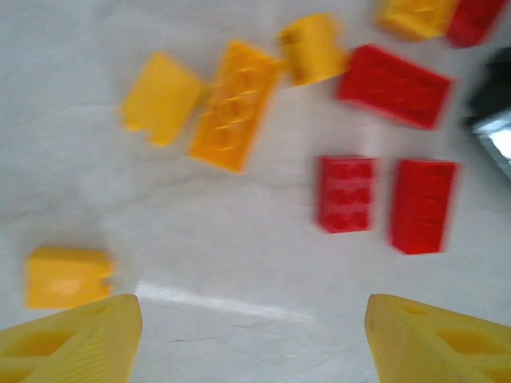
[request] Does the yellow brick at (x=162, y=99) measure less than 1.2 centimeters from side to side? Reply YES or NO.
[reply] NO
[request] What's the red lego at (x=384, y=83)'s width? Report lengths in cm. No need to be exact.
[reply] The red lego at (x=384, y=83) has a width of 3 centimeters.
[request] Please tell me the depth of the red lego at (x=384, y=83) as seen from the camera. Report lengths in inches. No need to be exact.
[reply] From the viewpoint of this photo, the red lego at (x=384, y=83) is 7 inches away.
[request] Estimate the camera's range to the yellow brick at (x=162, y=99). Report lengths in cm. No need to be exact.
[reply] In this image, the depth of the yellow brick at (x=162, y=99) is roughly 16 centimeters.
